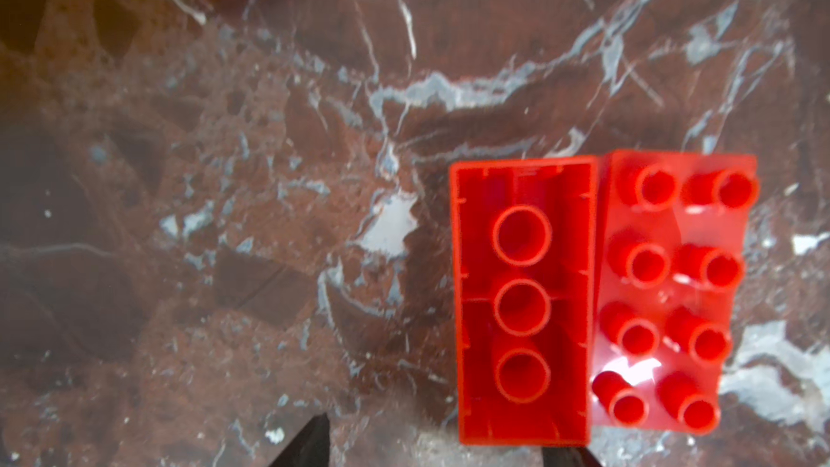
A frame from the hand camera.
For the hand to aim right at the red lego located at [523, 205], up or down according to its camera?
up
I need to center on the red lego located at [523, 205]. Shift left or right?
right
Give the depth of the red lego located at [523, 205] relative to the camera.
0.071 meters
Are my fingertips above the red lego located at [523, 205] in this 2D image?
no
